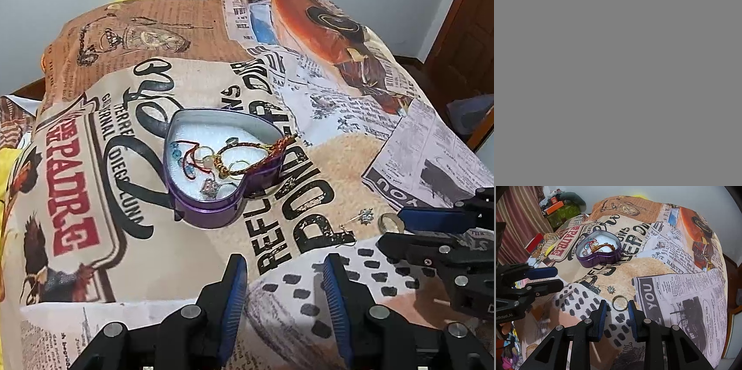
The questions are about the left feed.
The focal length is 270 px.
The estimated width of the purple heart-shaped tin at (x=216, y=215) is 9.2 centimetres.
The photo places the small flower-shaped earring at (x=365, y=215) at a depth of 18.3 centimetres.
